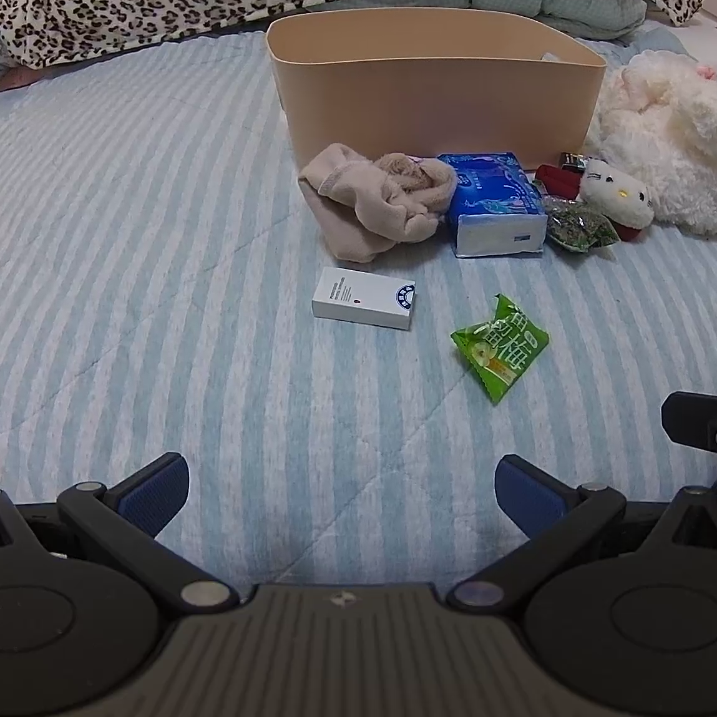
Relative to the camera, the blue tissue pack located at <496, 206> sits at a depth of 29.3 cm.
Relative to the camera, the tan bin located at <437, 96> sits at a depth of 30.6 cm.
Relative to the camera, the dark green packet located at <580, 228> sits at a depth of 29.7 cm.
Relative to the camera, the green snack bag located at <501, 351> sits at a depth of 25.9 cm.
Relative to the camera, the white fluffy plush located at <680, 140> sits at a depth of 29.7 cm.
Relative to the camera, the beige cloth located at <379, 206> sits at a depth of 26.5 cm.
